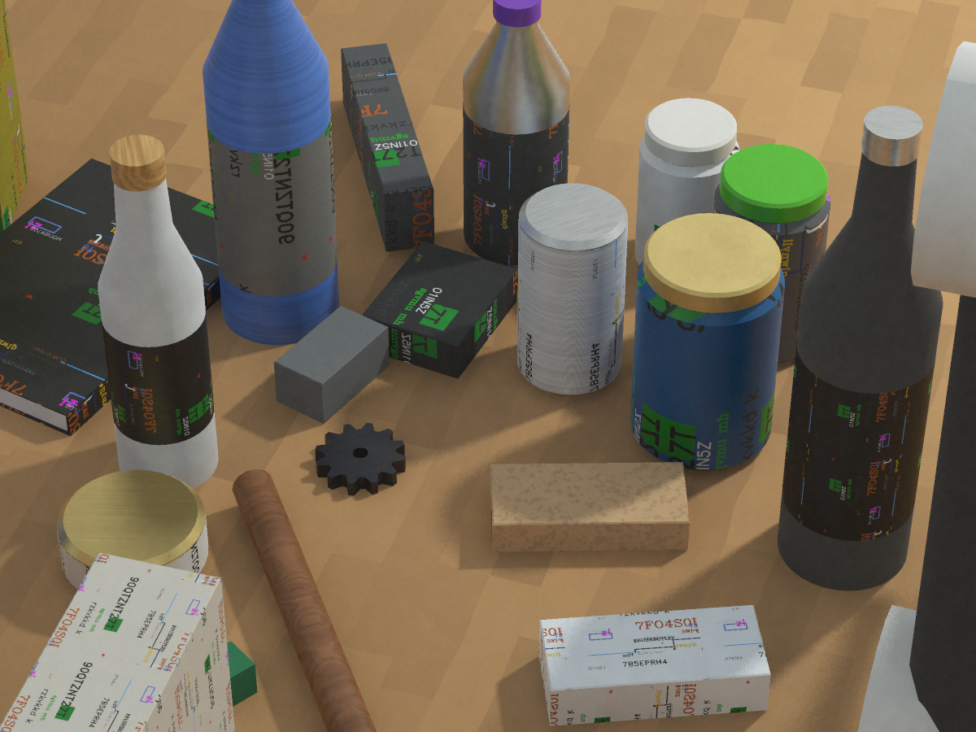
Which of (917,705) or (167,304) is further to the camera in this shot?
(167,304)

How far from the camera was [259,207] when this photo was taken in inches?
63.97

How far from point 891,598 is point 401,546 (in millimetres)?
285

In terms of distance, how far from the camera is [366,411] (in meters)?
1.646

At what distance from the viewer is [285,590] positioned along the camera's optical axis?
4.904 feet

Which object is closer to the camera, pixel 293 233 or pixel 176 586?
pixel 176 586

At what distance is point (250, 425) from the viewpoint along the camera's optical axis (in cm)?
163.6

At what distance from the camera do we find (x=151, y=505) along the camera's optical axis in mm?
1530

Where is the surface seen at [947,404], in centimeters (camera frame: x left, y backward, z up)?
(-19.9, -115.3, -1.7)

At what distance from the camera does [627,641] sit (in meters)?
1.456

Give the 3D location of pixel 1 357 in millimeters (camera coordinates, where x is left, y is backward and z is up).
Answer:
(304, -1660, 5)

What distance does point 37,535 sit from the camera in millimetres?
1562

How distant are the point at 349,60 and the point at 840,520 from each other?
0.557 metres

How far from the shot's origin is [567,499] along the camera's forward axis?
61.10 inches

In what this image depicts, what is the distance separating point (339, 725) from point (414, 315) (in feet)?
1.122

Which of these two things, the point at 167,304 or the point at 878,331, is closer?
the point at 878,331

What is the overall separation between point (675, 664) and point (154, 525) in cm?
31.0
